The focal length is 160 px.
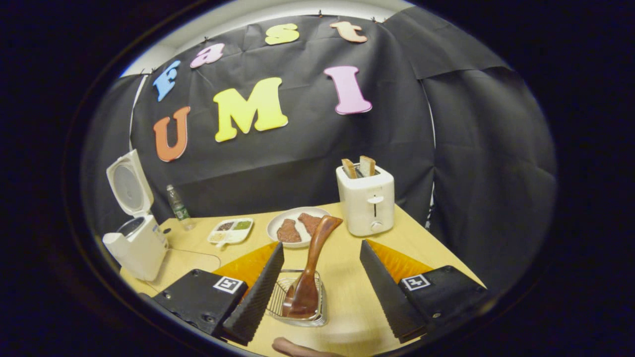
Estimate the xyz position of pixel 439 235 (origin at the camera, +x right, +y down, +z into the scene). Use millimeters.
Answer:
(760, 382, 731)

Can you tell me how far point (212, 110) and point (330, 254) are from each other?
832 mm

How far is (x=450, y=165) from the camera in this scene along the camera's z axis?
1.943 feet

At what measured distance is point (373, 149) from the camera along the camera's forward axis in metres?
0.693

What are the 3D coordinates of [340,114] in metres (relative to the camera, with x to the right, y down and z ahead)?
(0.095, -0.324, 0.627)

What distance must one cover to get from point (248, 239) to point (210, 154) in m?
0.499

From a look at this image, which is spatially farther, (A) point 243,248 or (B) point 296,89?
(B) point 296,89

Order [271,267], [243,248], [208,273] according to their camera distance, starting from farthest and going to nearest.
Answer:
[243,248]
[271,267]
[208,273]

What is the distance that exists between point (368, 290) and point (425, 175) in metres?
0.779

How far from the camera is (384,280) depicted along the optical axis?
0.076 metres

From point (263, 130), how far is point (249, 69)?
0.408m

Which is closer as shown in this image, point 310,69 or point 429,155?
point 310,69

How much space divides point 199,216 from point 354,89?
1.063 metres

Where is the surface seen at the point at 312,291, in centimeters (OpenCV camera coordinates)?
(-0.7, 15.3, 15.1)

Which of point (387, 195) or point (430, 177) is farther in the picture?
point (430, 177)

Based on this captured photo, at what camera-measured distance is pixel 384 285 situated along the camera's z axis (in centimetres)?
7.3

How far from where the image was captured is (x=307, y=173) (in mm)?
691

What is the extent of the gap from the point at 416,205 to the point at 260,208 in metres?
0.857

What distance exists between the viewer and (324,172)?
69.8 centimetres

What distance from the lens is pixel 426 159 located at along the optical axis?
709mm

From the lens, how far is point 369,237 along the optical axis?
362mm

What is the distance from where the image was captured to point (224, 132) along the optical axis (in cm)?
61.8

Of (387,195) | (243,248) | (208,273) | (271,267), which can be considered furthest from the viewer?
(243,248)
